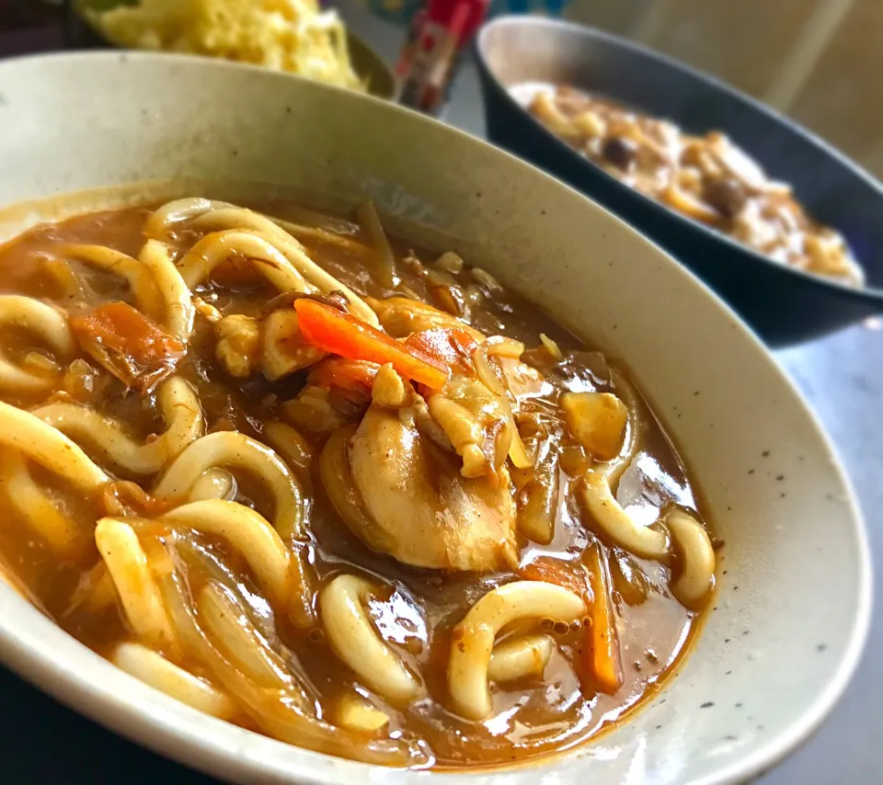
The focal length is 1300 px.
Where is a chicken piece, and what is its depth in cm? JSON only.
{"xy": [429, 500], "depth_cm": 23.5}
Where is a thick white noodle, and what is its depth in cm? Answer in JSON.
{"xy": [280, 242], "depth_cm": 27.9}
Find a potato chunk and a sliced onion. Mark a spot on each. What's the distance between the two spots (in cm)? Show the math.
Potato chunk: at (596, 422), depth ≈ 27.4 cm
Sliced onion: at (500, 389), depth ≈ 26.8 cm
Offset in the image plane ≈ 2.2 cm
Depth offset = 27.4 - 26.8 = 0.6 cm
Distance = sqrt(offset in the image plane^2 + depth offset^2) = sqrt(2.2^2 + 0.6^2) = 2.3 cm
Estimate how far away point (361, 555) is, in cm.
23.5
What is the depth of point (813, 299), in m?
0.323
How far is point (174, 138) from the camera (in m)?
0.289
